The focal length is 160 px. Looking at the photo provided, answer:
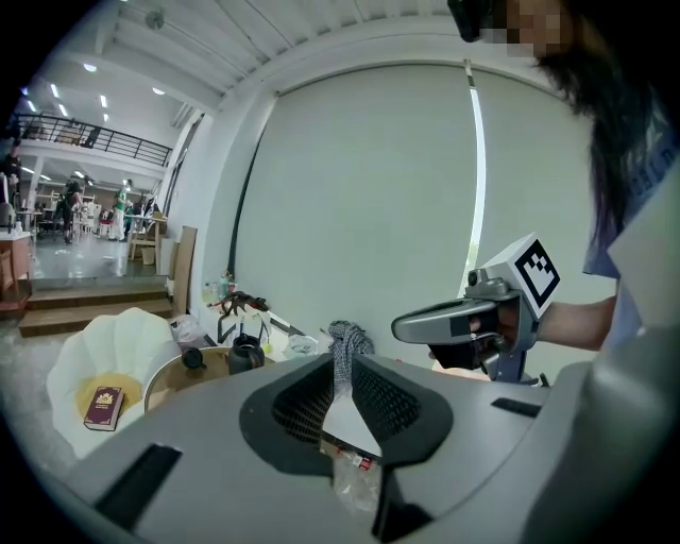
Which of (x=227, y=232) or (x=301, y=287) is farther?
(x=227, y=232)

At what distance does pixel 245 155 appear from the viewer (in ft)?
3.787

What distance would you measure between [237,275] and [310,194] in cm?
99.7

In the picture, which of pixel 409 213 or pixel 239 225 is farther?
pixel 239 225

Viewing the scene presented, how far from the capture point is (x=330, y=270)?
0.874 metres

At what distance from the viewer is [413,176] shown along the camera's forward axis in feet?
2.191

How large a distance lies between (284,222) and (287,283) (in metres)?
0.412

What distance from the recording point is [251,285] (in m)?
1.218

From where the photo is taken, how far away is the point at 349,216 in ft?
2.686

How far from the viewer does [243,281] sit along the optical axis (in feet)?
4.172

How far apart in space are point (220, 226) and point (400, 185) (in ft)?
4.675

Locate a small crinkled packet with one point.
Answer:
[356, 477]

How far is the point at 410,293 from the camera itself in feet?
2.276

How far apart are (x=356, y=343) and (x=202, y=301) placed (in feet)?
4.551

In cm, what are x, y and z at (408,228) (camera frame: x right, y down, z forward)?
(30.6, -20.5, 69.2)

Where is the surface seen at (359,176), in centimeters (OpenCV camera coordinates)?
(9.6, -52.1, 78.5)

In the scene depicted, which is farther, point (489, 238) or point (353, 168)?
point (353, 168)

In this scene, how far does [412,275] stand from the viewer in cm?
68.9
